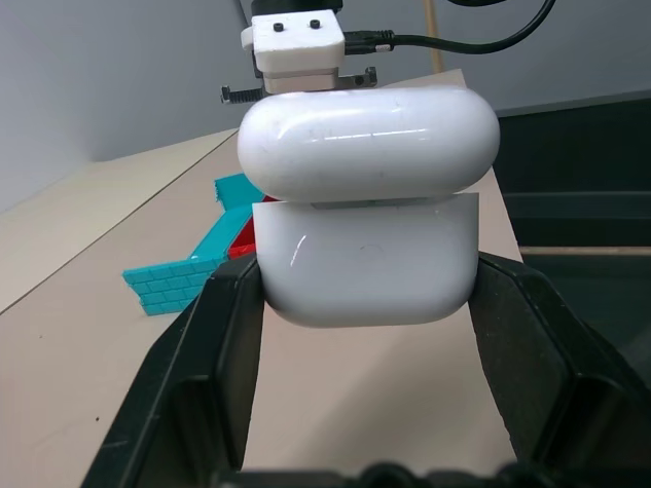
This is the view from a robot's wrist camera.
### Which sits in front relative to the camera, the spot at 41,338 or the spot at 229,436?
the spot at 229,436

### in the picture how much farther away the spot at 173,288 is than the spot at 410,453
10.9 centimeters

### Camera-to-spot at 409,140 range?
7.2 centimeters

